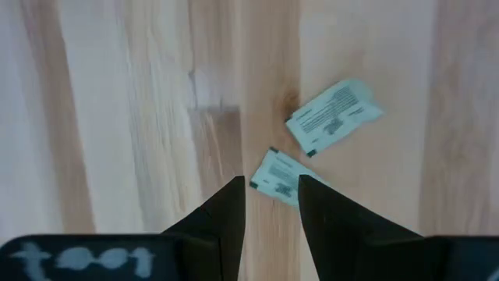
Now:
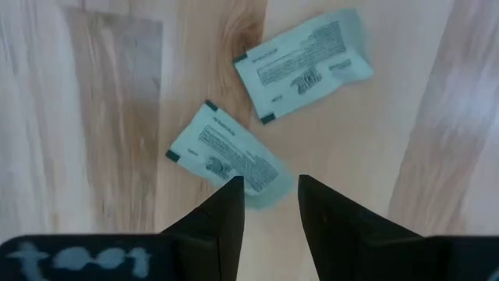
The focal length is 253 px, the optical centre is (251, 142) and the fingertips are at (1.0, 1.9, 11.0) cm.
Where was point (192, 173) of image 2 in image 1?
[267, 195]
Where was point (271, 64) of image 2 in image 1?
[309, 119]
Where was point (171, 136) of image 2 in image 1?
[251, 172]
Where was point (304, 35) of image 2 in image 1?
[328, 98]
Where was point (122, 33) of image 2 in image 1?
[217, 116]
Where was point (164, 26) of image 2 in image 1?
[240, 108]
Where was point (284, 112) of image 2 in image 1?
[322, 147]
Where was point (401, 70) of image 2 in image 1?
[403, 108]
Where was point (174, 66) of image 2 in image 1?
[248, 130]
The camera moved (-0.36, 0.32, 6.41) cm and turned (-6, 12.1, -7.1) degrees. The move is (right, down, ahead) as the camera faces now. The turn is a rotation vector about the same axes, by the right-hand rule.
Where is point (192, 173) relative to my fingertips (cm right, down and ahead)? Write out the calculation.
Same point in image 1: (267, 195)
Lens distortion: small
With the camera's turn undone = (267, 195) rotated by (6, -12.1, 7.1) degrees = (208, 166)
Disparity in x = 208 - 192 = 16 px
Pixels from centre = 208 - 251 = -43 px
Depth = (focal length * move right - pixels from centre * move ahead) / disparity = (253 * (-0.36) - (-43) * 6.41) / 16 = (-91.08 - (-275.63)) / 16 = 184.55 / 16 = 11.5 cm
Right of the camera = (x - centre x) * depth / focal length = (192 - 251) * 11.5 / 253 = -2.7 cm
Down from the camera = (y - centre y) * depth / focal length = (173 - 142) * 11.5 / 253 = 1.4 cm
From the fingertips = (right, down, depth) - fingertips = (-2.7, 1.4, 11.5) - (1.0, 1.9, 11.0) = (-3.7, -0.5, 0.5) cm
Between the fingers? maybe
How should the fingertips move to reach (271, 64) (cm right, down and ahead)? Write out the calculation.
Same point in image 1: (309, 119)
Lens distortion: small
With the camera's turn undone = (309, 119) rotated by (6, -12.1, 7.1) degrees = (259, 97)
Disparity in y = 97 - 64 = 33 px
Pixels from centre = 97 - 142 = -45 px
Depth = (focal length * move down - pixels from centre * move ahead) / disparity = (253 * 0.32 - (-45) * 6.41) / 33 = (80.96 - (-288.45)) / 33 = 369.41 / 33 = 11.2 cm
Right of the camera = (x - centre x) * depth / focal length = (271 - 251) * 11.2 / 253 = 0.9 cm
Down from the camera = (y - centre y) * depth / focal length = (64 - 142) * 11.2 / 253 = -3.5 cm
From the fingertips = (right, down, depth) - fingertips = (0.9, -3.5, 11.2) - (1.0, 1.9, 11.0) = (-0.1, -5.4, 0.2) cm
Between the fingers? no
